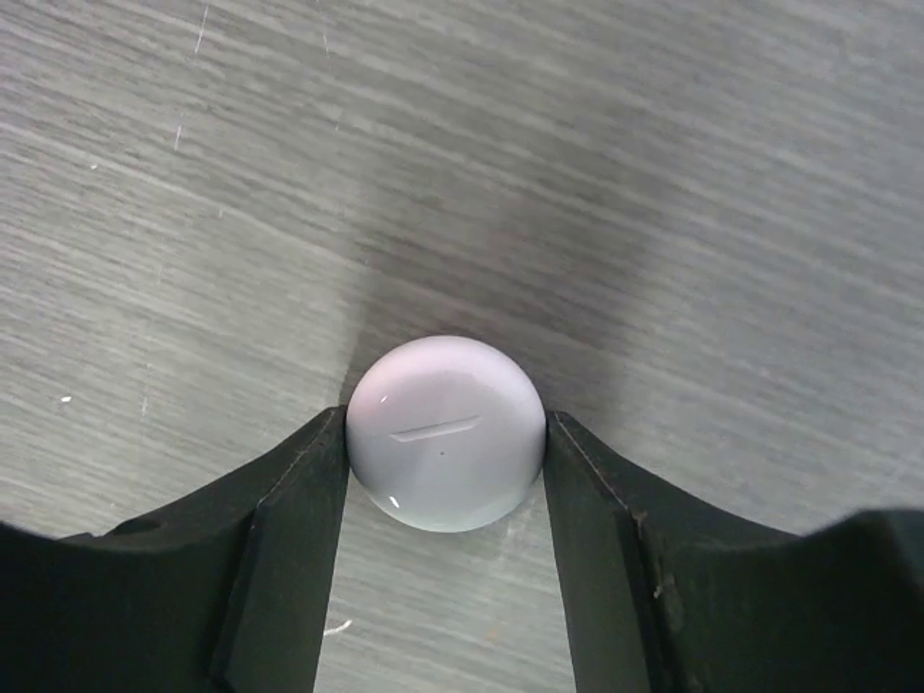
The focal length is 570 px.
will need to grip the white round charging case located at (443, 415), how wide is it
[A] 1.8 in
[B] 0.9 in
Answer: A
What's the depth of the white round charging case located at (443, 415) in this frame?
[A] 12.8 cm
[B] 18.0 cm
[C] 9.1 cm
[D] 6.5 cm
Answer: A
